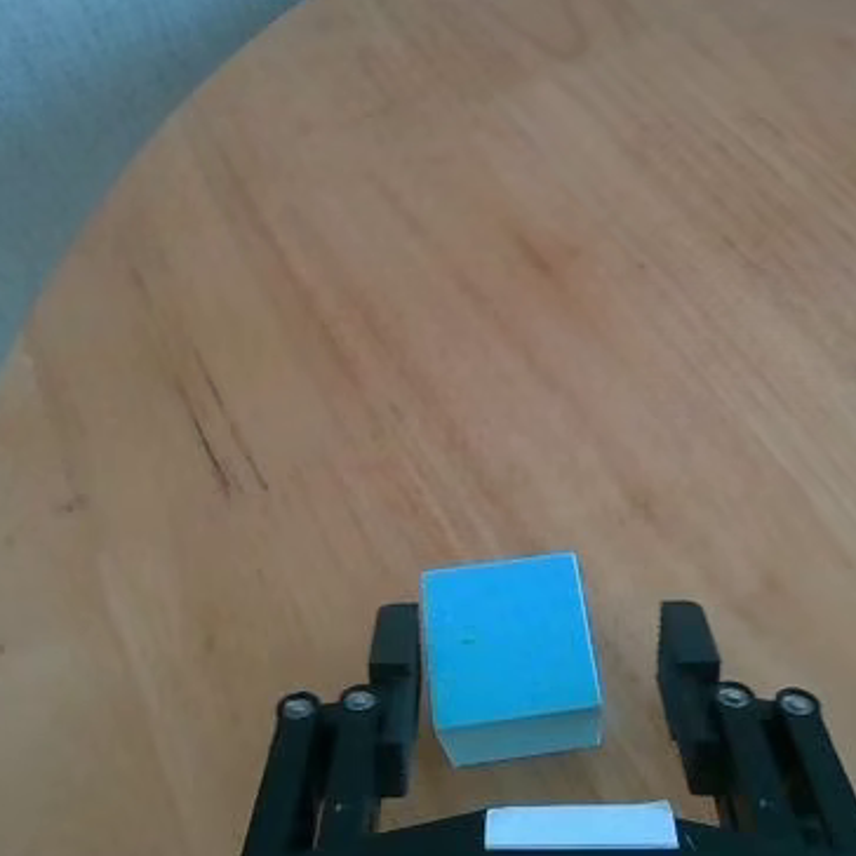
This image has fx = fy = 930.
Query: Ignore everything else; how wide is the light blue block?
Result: Close to 3.1 cm.
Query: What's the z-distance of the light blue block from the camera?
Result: Roughly 16.7 cm.
